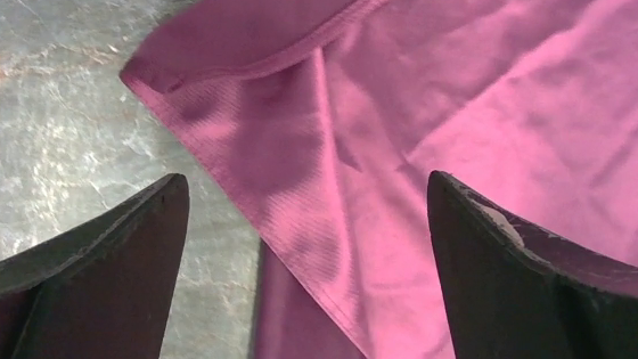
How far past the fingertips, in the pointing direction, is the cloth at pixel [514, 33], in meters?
0.126 meters
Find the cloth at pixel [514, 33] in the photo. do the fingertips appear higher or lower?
lower
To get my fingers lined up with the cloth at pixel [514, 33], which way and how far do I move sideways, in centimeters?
right: 11.3 centimeters
